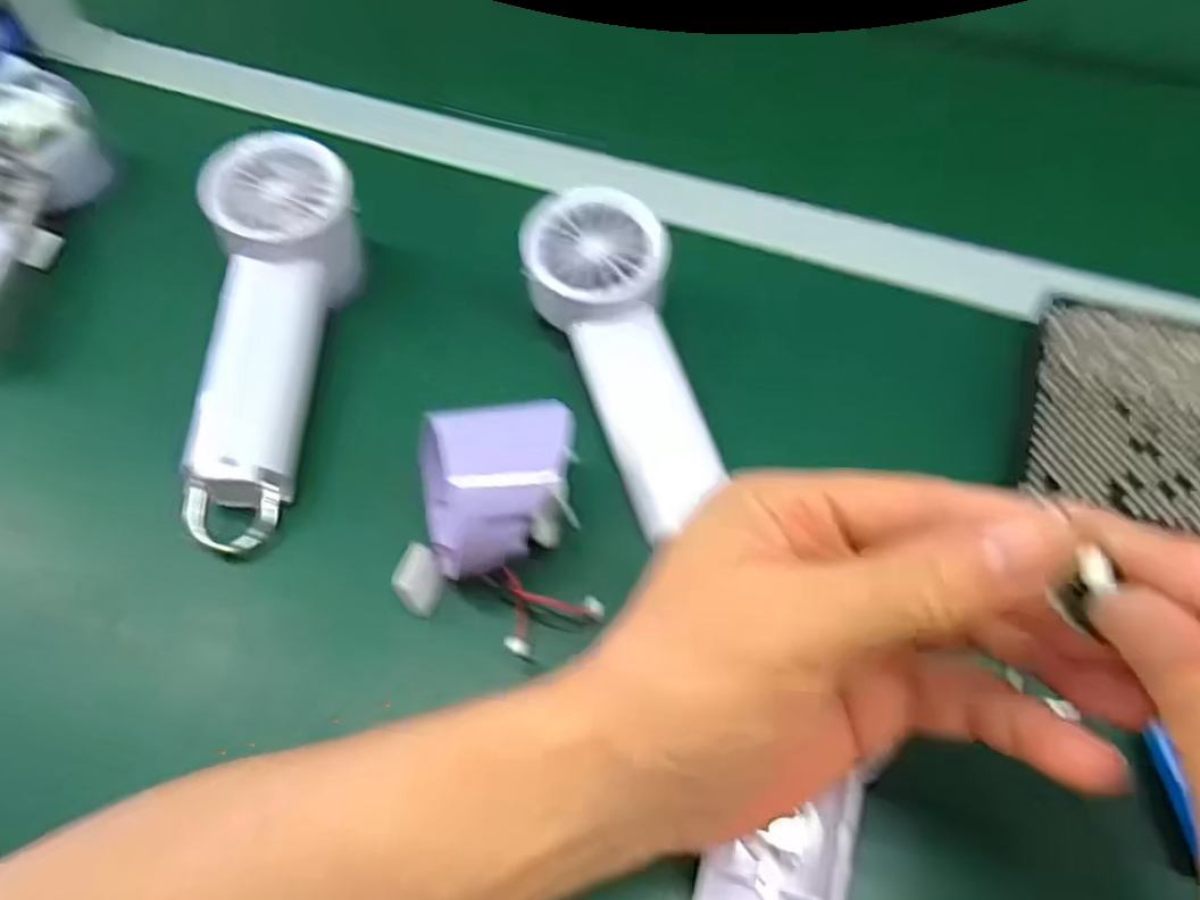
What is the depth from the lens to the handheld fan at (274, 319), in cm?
36.9
